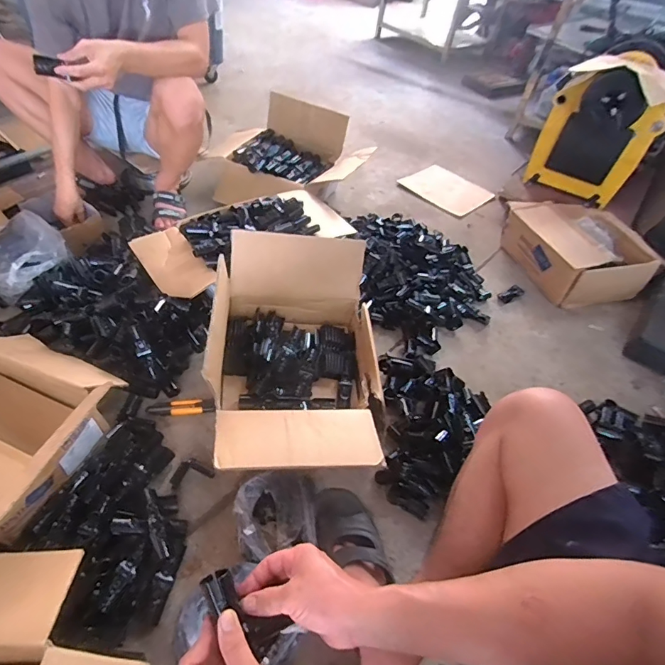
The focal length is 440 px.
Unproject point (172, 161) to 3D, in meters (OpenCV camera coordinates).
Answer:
(-0.468, -0.494, 1.265)

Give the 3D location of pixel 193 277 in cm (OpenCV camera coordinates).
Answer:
(-34.2, -13.3, 105.5)

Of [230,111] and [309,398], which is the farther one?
[230,111]

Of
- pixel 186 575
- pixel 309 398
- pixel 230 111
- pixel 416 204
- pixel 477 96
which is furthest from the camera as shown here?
pixel 477 96

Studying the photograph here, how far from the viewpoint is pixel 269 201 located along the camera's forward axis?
4.019 feet

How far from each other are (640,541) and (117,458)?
2.609 ft

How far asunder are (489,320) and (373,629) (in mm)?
996

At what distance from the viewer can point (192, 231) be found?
1109mm

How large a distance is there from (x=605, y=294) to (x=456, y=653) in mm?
1221

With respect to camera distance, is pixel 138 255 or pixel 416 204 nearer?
pixel 138 255

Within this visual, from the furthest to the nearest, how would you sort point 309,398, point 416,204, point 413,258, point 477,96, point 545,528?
point 477,96 > point 416,204 > point 413,258 > point 309,398 > point 545,528

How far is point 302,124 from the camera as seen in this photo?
1.546m

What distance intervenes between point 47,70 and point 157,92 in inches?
10.59

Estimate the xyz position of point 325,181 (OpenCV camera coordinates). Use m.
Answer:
(-0.027, -0.467, 1.396)

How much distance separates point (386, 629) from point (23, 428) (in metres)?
0.760

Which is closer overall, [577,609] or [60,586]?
[577,609]

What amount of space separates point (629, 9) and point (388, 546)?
253.9 cm

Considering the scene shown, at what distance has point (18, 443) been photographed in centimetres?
76.2

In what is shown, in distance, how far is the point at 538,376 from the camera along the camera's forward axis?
1163mm

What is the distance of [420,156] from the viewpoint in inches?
74.78

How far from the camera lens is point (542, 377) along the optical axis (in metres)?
1.166

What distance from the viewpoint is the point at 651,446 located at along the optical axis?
1.010 meters

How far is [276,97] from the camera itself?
1.540m
